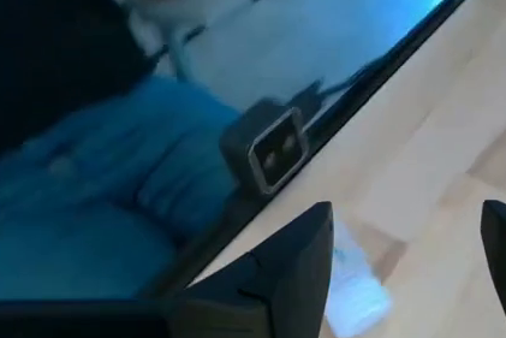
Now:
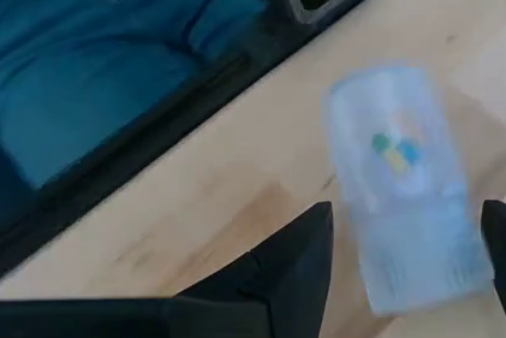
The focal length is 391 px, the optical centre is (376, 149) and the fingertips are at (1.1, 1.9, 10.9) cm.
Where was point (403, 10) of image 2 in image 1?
[322, 176]
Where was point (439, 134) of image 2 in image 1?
[353, 245]
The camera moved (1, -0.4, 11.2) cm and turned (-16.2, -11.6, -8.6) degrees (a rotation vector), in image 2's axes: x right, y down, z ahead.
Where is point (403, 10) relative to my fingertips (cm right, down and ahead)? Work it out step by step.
Same point in image 1: (322, 176)
Lens distortion: small
Corrected for the turn = (322, 176) rotated by (16.2, 11.6, 8.6) degrees = (406, 62)
Shift in y = 62 - 10 = 52 px
Pixels from centre = 62 - 149 = -87 px
Depth = (focal length * move down - pixels from centre * move ahead) / shift = (391 * (-0.4) - (-87) * 11.2) / 52 = (-156.4 - (-974.4)) / 52 = 818 / 52 = 15.7 cm
Right of the camera = (x - centre x) * depth / focal length = (403 - 376) * 15.7 / 391 = 1.1 cm
Down from the camera = (y - centre y) * depth / focal length = (10 - 149) * 15.7 / 391 = -5.6 cm
Offset = (right, down, depth) - fingertips = (1.1, -5.6, 15.7) - (1.1, 1.9, 10.9) = (0.0, -7.5, 4.8) cm
Between the fingers? no
